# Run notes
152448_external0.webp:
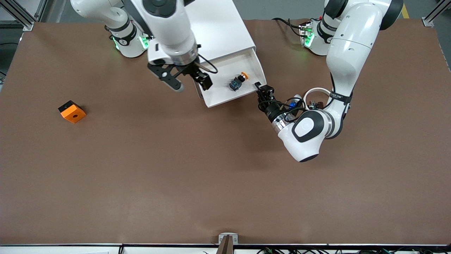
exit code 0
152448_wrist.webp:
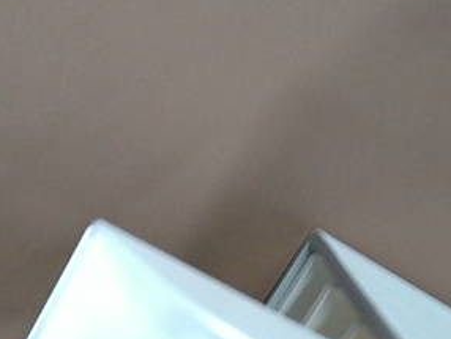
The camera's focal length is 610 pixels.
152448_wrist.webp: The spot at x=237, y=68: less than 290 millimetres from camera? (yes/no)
no
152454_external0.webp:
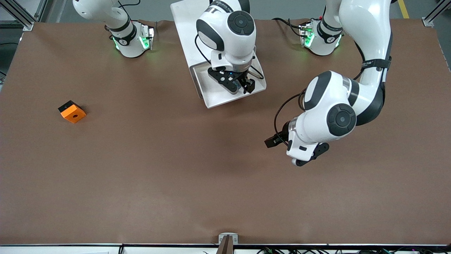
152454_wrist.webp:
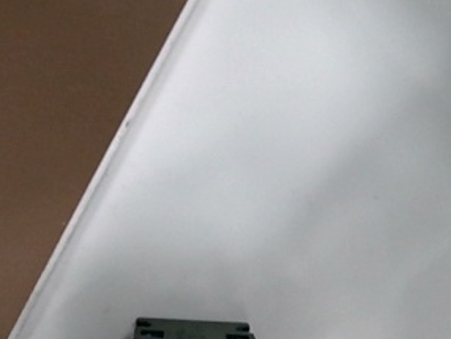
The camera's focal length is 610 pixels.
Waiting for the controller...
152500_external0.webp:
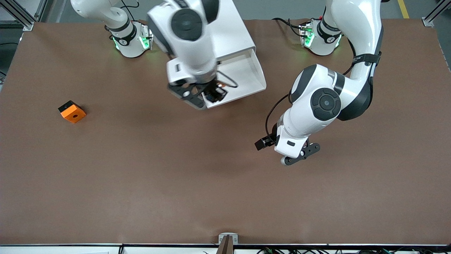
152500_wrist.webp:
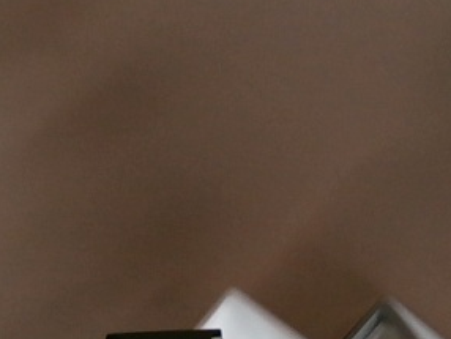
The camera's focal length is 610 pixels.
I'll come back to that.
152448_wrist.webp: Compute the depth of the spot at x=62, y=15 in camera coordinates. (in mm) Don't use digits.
four hundred seventy-three millimetres
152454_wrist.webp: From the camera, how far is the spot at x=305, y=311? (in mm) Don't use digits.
one hundred seventy-six millimetres
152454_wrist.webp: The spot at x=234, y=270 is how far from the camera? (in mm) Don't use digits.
one hundred seventy-two millimetres
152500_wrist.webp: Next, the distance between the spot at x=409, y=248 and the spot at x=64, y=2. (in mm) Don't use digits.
three hundred thirty-eight millimetres
